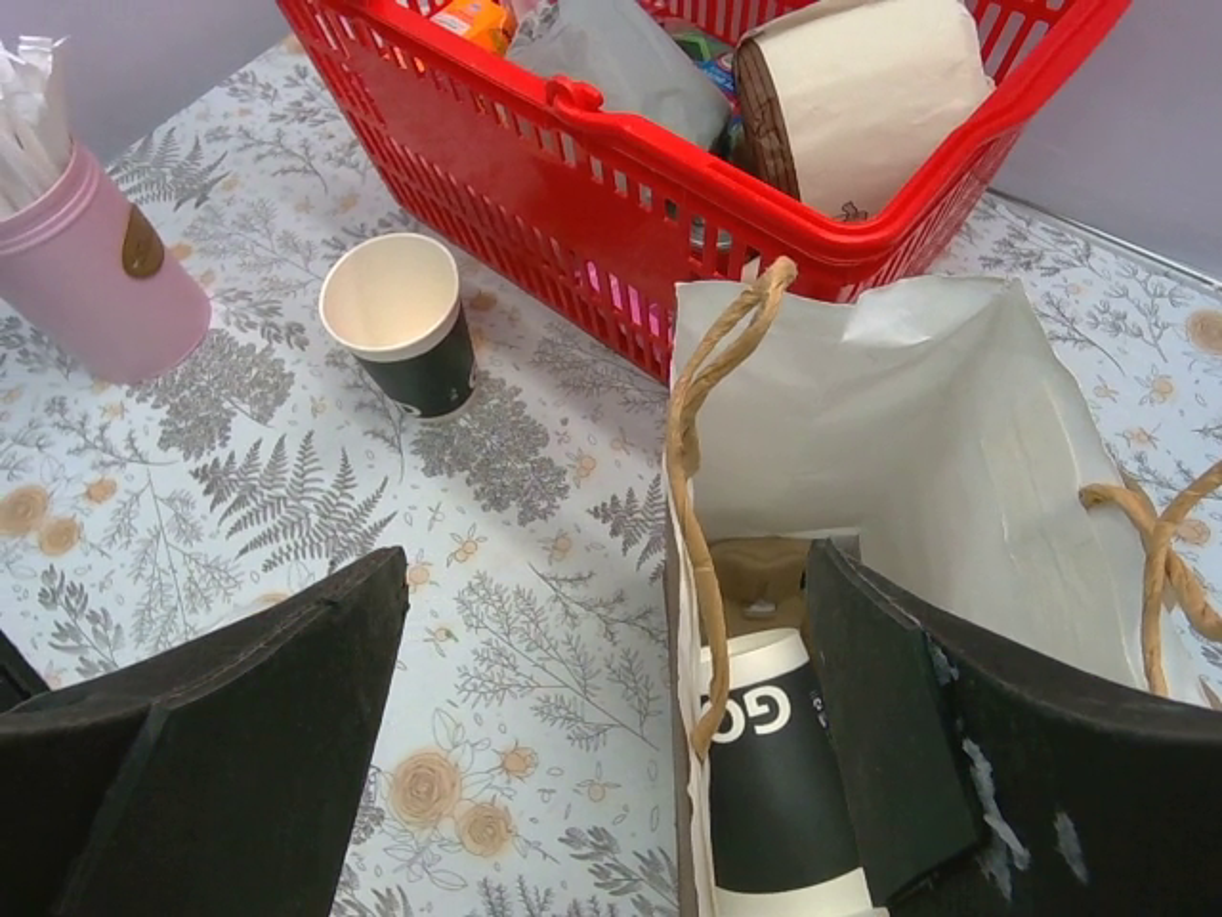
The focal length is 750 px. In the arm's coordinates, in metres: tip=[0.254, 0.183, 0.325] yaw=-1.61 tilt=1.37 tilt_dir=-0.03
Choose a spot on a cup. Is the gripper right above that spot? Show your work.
Cup: pixel (388, 300)
Spot straight below the gripper: (648, 765)
Gap right in the image ≈ -0.164 m
Gap up in the image ≈ 0.280 m
Image right, in the arm's axes = (cos(yaw), sin(yaw)) = (cos(-1.61), sin(-1.61)) = (-0.039, -0.999)
Image up, in the arm's axes = (-sin(yaw), cos(yaw)) = (0.999, -0.039)
Move = gap right · image right + gap up · image up = -0.164 · (-0.039, -0.999) + 0.280 · (0.999, -0.039) = (0.286, 0.153) m
New position = tip + move = (0.254, 0.183) + (0.286, 0.153) = (0.540, 0.336) m
Distance to move = √(0.286² + 0.153²) = 0.324 m
Lined up (within 0.02 m)? 0.324 ≥ 0.02, so no
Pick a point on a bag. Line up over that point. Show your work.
Bag: pixel (913, 421)
Spot straight below the gripper: (648, 765)
Gap right in the image ≈ 0.110 m
Gap up in the image ≈ 0.100 m
Image right, in the arm's axes = (cos(yaw), sin(yaw)) = (cos(-1.61), sin(-1.61)) = (-0.039, -0.999)
Image up, in the arm's axes = (-sin(yaw), cos(yaw)) = (0.999, -0.039)
Move = gap right · image right + gap up · image up = 0.110 · (-0.039, -0.999) + 0.100 · (0.999, -0.039) = (0.096, -0.114) m
New position = tip + move = (0.254, 0.183) + (0.096, -0.114) = (0.350, 0.069) m
Distance to move = √(0.096² + (-0.114)²) = 0.149 m
Lined up before moving (within 0.02 m)? 0.149 ≥ 0.02, so no
